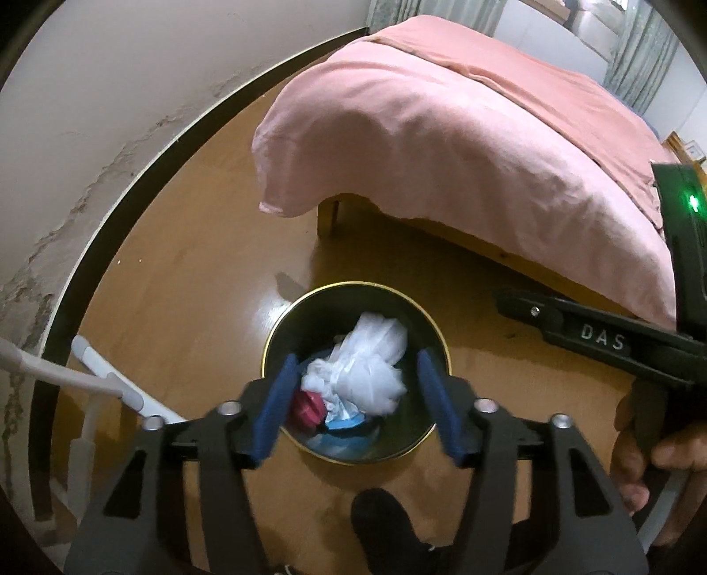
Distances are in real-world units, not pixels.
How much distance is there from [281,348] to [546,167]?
1.438 feet

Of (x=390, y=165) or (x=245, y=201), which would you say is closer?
(x=390, y=165)

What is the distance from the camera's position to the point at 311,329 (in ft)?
1.43

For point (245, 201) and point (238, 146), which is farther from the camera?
point (238, 146)

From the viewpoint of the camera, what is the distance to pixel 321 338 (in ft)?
1.60

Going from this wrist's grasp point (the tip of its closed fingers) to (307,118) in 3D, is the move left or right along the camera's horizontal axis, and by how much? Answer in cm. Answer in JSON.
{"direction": "left", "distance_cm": 5.7}

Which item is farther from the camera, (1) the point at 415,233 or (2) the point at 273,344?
(1) the point at 415,233

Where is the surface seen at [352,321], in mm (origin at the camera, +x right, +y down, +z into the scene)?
(-4, 59, 469)

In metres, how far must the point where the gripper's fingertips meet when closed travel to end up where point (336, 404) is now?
0.36

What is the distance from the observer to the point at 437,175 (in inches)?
12.64

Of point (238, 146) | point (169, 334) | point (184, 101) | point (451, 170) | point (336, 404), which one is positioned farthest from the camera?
point (238, 146)

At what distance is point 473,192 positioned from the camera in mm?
330

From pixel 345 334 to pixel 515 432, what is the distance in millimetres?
456

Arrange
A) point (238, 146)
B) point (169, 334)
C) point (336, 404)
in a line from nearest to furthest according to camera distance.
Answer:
point (336, 404), point (169, 334), point (238, 146)

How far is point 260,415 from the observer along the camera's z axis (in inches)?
2.98

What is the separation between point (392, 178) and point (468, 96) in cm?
18.4

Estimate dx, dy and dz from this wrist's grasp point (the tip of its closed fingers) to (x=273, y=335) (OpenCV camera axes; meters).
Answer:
(-0.096, 0.022, 0.177)

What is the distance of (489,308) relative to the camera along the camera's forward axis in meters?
0.66

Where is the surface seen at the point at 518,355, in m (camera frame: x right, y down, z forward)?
(0.438, 0.181, 0.614)

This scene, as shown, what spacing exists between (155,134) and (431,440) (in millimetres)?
1083

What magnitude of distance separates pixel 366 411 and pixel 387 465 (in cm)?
16.2

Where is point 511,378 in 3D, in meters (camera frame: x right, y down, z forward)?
(0.404, 0.234, 0.586)

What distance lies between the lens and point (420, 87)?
263 millimetres

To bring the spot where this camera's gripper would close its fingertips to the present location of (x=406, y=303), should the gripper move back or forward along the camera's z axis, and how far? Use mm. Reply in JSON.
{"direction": "forward", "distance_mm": 234}

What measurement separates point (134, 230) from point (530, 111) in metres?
1.10

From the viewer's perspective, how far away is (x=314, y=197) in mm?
396

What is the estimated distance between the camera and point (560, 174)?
0.902ft
